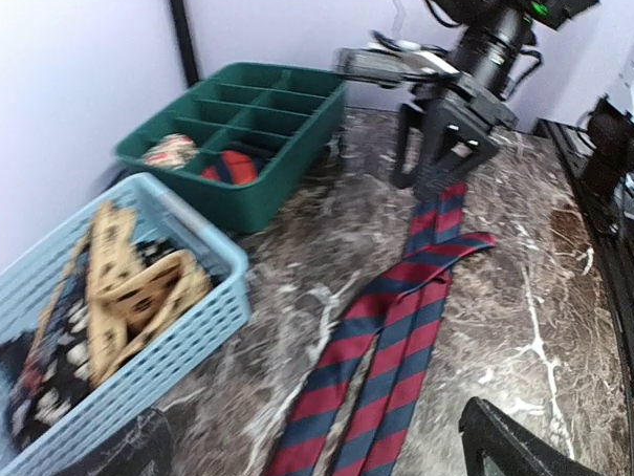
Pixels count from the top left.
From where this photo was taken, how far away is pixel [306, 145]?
44.5 cm.
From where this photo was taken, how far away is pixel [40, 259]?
31.8 cm.
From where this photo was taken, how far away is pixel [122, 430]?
26.0 cm.
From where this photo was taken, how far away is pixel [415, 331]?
33.1 cm.
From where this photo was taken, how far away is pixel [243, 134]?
49.0 cm.
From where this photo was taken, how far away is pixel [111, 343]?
27.2 cm.
